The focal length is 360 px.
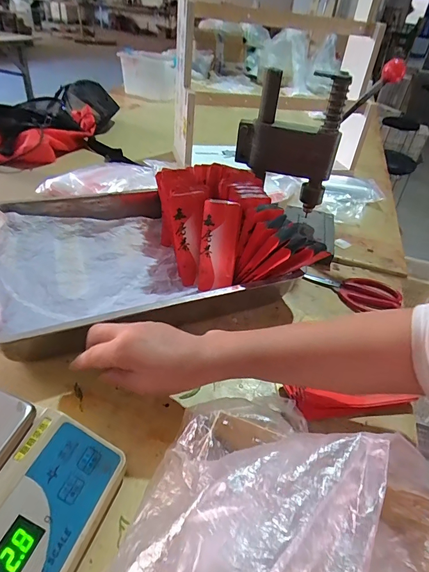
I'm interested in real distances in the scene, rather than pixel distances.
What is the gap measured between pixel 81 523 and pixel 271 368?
209mm

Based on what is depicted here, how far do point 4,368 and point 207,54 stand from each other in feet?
7.984

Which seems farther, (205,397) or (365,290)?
(365,290)

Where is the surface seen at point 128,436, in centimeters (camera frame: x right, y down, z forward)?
(-9.3, 16.3, 38.5)

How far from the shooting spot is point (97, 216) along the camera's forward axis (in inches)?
26.96

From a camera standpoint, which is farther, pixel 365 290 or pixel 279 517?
pixel 365 290

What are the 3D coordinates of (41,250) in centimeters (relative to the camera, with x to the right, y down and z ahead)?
(-28.5, -5.9, 58.7)

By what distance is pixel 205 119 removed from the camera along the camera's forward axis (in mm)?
1161

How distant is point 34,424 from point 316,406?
0.297 m

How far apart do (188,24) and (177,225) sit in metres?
0.546

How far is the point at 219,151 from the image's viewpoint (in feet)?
3.589

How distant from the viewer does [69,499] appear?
0.959 feet

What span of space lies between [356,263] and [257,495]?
57.7 centimetres

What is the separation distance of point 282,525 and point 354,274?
1.790ft

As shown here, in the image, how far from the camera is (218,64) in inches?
92.71

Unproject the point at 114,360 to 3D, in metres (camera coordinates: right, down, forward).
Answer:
(-0.096, 0.072, 0.343)

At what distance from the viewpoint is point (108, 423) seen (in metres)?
0.393

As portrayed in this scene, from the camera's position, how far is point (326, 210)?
90.1cm

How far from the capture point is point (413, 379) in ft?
1.124

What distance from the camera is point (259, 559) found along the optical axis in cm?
18.4

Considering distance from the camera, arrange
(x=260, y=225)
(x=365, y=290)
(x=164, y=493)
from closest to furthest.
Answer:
(x=164, y=493), (x=260, y=225), (x=365, y=290)

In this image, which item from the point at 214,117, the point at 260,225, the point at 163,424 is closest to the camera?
the point at 163,424
